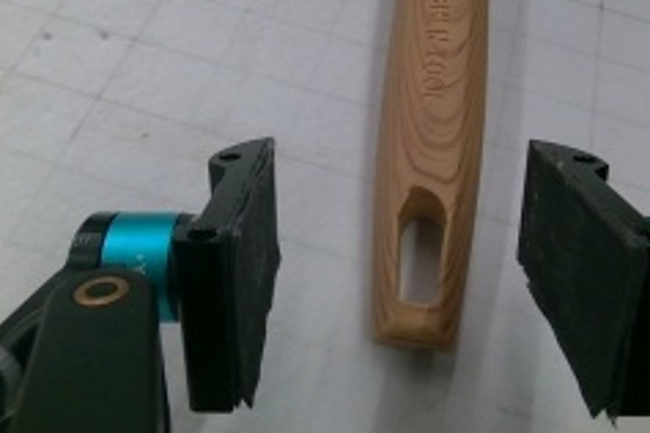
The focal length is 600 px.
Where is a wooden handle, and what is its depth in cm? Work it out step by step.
Pixel: (437, 56)
Opposite edges: (385, 105), (483, 115)
Apparent size = sqrt((483 - 385)^2 + (115 - 105)^2) = 99 px
Actual size: about 2.1 cm
Distance = focal length * actual size / apparent size = 600 * 2.1 / 99 = 12.7 cm
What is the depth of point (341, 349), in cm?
11.8
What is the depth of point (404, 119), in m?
0.13
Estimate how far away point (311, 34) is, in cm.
16.1
